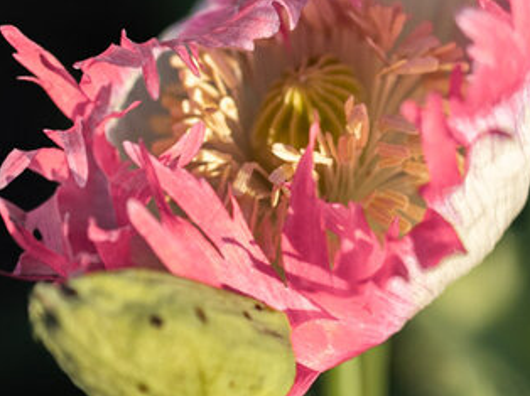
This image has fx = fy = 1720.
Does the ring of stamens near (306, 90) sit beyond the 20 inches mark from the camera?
No.
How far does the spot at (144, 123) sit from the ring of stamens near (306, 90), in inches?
0.7 inches.
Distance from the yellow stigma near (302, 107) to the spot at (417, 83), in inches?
0.5 inches.
